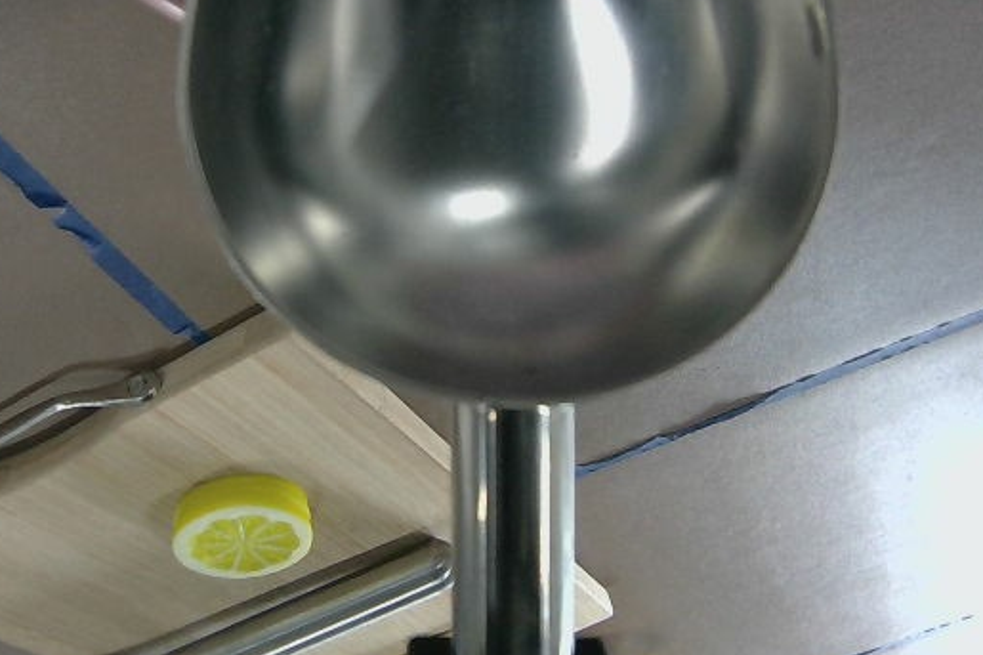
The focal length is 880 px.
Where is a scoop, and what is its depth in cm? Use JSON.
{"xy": [512, 84], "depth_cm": 9.8}
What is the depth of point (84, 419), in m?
0.353
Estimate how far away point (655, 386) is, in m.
0.414
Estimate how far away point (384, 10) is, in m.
0.098
